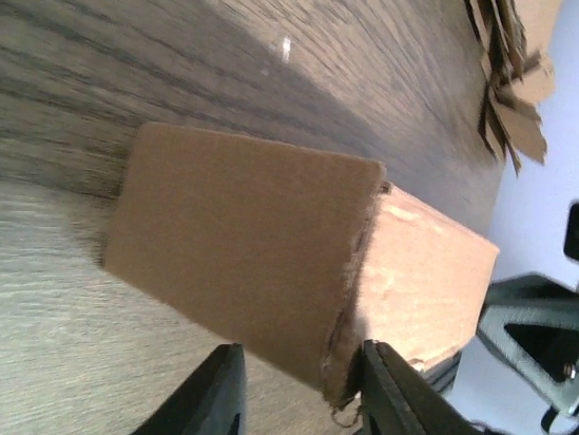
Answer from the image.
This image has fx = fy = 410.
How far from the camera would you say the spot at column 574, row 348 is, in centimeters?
24.0 centimeters
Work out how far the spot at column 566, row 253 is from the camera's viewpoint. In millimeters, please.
276 millimeters
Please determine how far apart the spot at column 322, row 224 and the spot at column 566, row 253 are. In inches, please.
10.2 inches
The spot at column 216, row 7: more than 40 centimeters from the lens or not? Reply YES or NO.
NO
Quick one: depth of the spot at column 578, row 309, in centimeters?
23.4 centimeters
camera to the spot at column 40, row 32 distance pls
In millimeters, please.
110 millimeters
